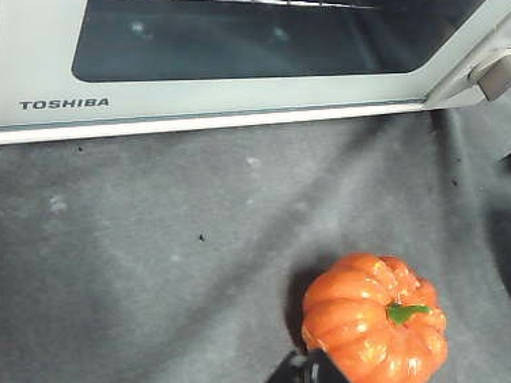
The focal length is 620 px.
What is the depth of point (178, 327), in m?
0.330
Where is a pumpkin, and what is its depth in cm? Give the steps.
Location: (374, 315)
Endpoints: (323, 274), (433, 371)
Apparent span = √((433 − 323)² + (371 − 274)²) = 147 px
Actual span ≈ 8.1 cm
Depth = focal length × actual span ÷ apparent span = 620 × 8.1 ÷ 147 = 34.2 cm
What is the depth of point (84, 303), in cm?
31.3
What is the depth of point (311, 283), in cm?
38.2
